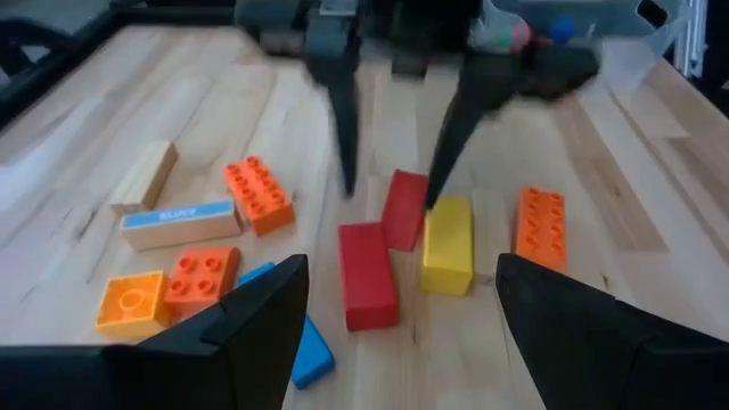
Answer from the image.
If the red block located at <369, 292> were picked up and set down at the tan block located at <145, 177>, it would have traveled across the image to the left.
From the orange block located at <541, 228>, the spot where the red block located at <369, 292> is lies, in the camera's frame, 0.117 metres left, 0.034 metres down and 0.040 metres back.
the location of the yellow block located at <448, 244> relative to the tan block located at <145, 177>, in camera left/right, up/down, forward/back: 0.228 metres right, 0.047 metres down and 0.062 metres back
